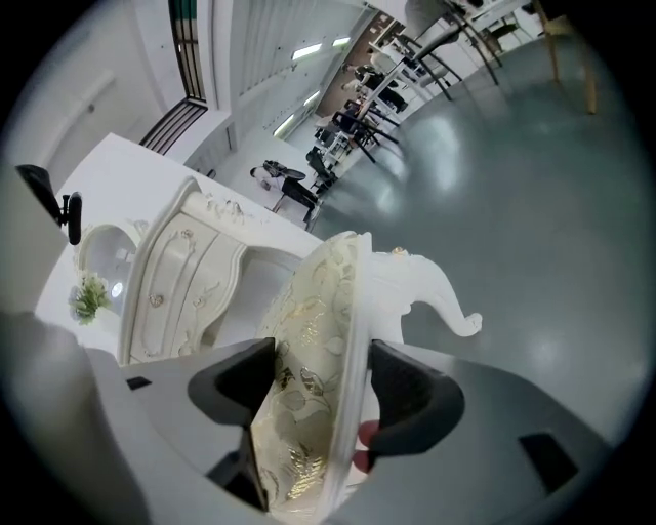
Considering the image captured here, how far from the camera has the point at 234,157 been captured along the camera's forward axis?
114.03 inches

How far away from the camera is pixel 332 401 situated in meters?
0.076

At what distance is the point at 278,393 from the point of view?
92 mm

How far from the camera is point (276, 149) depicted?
3.318 meters

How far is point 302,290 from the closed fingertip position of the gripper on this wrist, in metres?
0.035

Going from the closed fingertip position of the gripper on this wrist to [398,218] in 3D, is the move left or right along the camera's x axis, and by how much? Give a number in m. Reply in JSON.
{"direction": "right", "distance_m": 0.421}

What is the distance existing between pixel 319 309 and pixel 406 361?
0.062 metres

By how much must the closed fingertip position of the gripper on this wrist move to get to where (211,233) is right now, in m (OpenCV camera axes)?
(-0.239, -0.118, 0.179)

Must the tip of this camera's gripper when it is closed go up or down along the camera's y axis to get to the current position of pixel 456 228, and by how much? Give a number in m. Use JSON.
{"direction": "up", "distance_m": 0.191}

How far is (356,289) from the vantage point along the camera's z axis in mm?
104

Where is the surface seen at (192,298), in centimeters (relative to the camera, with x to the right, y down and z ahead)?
(-28.2, 7.4, 26.2)

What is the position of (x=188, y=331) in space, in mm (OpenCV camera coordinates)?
(-300, 148, 255)

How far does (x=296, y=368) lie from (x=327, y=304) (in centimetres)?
4.9

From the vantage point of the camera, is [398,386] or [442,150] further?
[442,150]

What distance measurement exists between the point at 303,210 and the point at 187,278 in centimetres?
326.4

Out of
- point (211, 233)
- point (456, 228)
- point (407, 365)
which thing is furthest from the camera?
point (456, 228)

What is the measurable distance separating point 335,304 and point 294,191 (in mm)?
3076

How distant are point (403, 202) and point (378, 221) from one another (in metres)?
0.206

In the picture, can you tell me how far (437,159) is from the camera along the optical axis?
695 millimetres

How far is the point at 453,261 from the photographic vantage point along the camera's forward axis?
454 millimetres

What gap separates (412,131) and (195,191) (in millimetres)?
1693

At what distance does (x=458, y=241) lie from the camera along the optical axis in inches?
18.37

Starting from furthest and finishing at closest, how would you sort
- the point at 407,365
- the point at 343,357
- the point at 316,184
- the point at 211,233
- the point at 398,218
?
the point at 316,184 > the point at 398,218 > the point at 211,233 > the point at 343,357 > the point at 407,365

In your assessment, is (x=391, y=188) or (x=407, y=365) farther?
(x=391, y=188)

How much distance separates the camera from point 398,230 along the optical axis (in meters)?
0.794

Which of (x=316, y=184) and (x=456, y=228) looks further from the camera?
(x=316, y=184)

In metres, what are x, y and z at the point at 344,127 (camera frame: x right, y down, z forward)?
(0.180, -1.313, 1.211)
